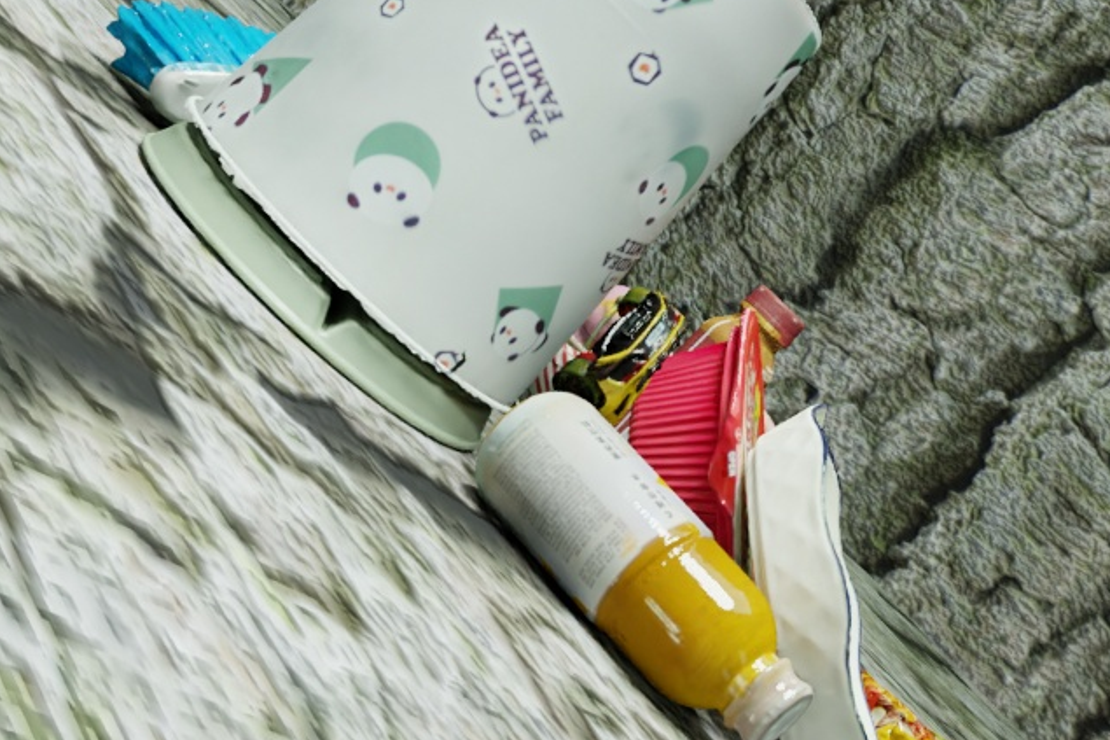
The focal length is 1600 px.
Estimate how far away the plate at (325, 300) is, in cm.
83.1
